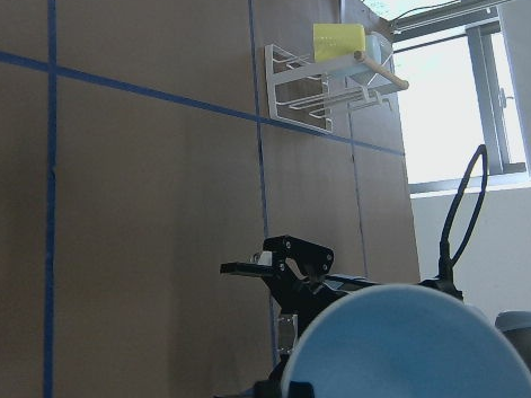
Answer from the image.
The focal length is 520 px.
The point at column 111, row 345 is 0.00 m above the work surface.
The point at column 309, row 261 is 0.20 m above the work surface.
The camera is 0.44 m above the work surface.
